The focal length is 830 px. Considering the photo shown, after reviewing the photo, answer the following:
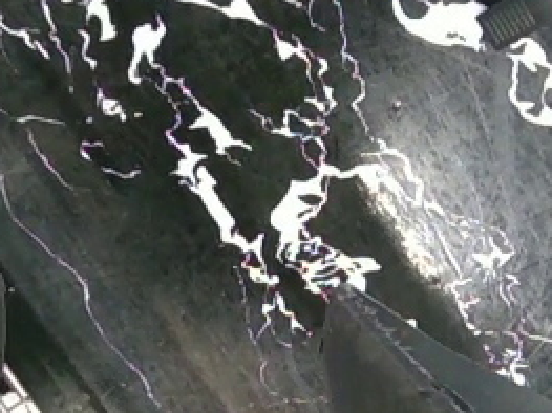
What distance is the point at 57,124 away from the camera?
0.947ft

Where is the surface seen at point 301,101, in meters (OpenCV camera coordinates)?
(0.008, -0.036, 0.286)

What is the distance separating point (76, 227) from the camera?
11.69 inches

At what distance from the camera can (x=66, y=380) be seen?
12.23 inches

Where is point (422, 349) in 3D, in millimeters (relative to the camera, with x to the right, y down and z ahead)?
(19, 19, 113)

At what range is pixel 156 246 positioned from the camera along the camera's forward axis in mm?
298

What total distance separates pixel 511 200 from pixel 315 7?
0.306ft

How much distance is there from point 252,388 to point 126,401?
0.049m

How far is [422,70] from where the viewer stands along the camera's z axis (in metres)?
0.283

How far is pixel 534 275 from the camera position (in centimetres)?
29.8

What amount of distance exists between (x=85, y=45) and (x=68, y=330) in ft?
0.352

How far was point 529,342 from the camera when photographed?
303 mm

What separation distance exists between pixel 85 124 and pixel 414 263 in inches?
4.98

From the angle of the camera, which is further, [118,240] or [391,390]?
[118,240]

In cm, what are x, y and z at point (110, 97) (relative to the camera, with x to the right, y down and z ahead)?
(-5.9, -3.9, 28.6)

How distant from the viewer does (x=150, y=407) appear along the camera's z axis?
312mm

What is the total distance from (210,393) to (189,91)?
0.113m

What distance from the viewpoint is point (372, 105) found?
0.937 feet

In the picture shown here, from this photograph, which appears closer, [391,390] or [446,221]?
[391,390]

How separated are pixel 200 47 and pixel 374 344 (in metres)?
0.186

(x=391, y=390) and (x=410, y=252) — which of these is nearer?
(x=391, y=390)
